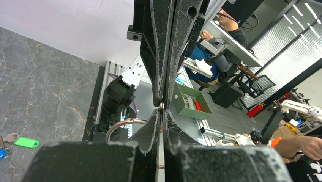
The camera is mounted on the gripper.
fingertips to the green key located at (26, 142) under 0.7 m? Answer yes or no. Yes
